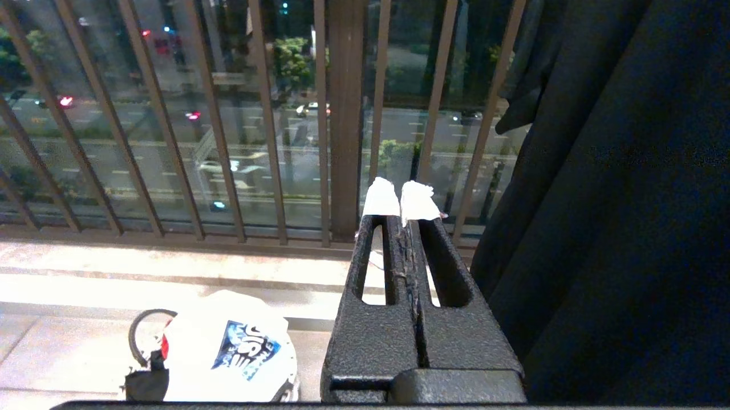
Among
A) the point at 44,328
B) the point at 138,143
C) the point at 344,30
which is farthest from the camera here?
the point at 44,328

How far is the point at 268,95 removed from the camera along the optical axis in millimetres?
837

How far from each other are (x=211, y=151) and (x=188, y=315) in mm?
411

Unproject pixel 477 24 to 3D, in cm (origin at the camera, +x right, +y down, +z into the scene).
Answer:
(22.0, -35.5, 72.6)

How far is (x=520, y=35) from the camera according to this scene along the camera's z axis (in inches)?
29.47

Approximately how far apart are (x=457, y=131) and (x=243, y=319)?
2.225 ft

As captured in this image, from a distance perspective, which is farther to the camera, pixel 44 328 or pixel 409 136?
pixel 44 328

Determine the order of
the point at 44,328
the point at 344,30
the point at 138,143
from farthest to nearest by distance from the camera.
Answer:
the point at 44,328 > the point at 138,143 > the point at 344,30

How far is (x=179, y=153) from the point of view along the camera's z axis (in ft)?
3.143

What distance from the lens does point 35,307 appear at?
125.1cm

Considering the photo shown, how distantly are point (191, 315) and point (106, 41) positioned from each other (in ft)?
2.056

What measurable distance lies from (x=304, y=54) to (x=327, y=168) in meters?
0.285

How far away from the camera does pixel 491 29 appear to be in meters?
0.733

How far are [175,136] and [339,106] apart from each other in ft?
1.407

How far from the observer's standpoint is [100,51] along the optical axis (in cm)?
79.4

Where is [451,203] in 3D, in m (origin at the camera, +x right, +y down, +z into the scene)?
(0.241, -0.005, 1.040)

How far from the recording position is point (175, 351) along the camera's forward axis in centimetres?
81.9

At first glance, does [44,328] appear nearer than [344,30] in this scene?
No

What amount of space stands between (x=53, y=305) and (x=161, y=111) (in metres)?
0.879

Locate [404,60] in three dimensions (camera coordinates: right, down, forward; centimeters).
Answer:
(8.1, -30.4, 77.6)

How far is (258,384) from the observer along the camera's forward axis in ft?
2.536

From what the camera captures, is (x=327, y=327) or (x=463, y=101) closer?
(x=463, y=101)

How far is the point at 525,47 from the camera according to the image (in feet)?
2.432
